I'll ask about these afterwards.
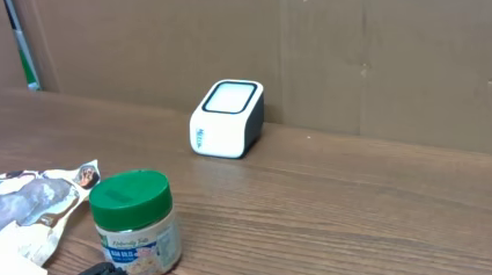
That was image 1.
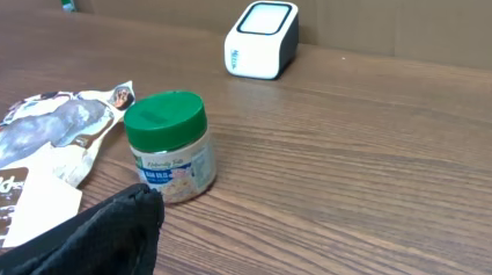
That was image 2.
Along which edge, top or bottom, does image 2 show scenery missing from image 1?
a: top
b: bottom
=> b
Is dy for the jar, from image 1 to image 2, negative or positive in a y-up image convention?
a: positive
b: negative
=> a
